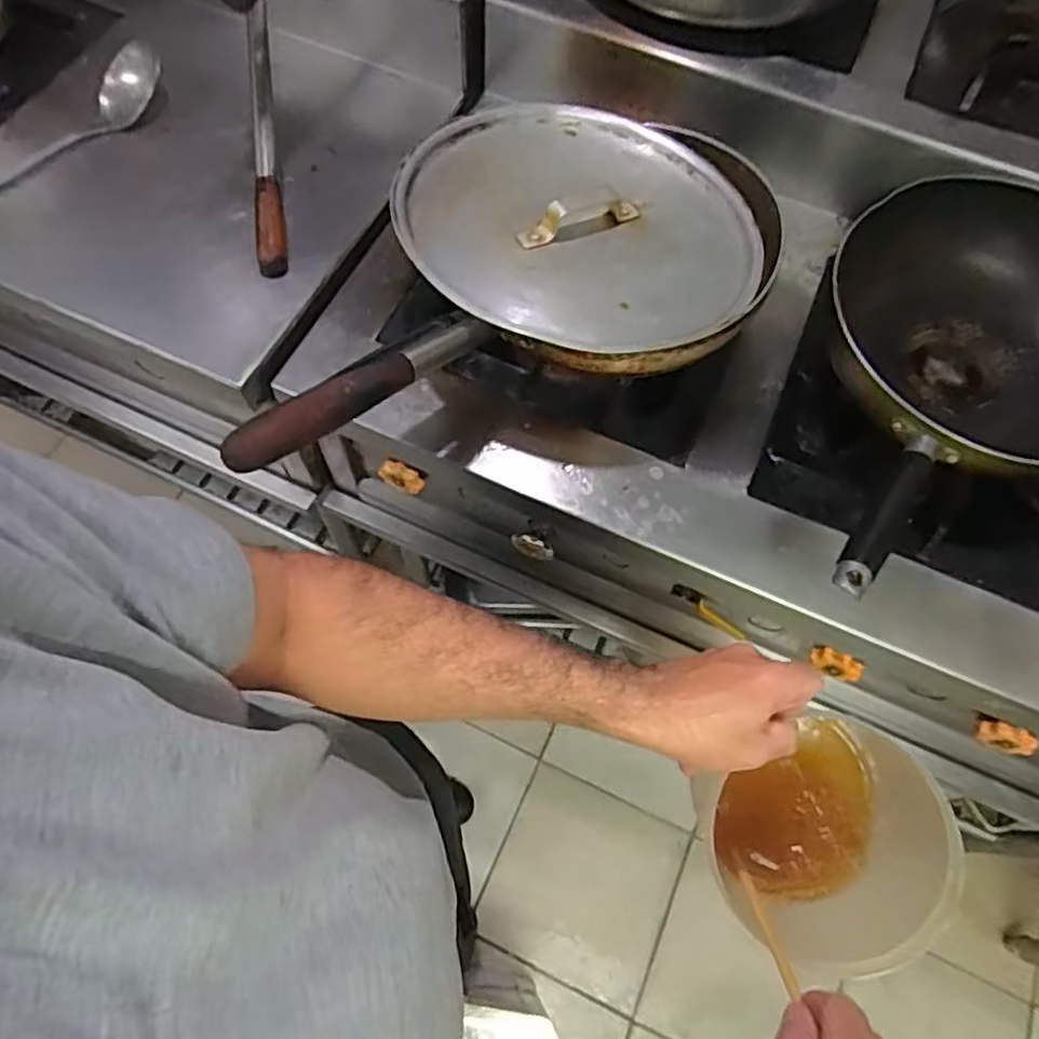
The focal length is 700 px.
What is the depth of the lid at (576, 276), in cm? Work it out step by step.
Edges: (395, 177), (761, 283)
Real span ≈ 32.2 cm
Span in pixels = sqrt((761 - 395)^2 + (283 - 177)^2) = 381 px
Distance from the camera = focal length * real span / span in pixels = 700 * 32.2 / 381 = 59.2 cm
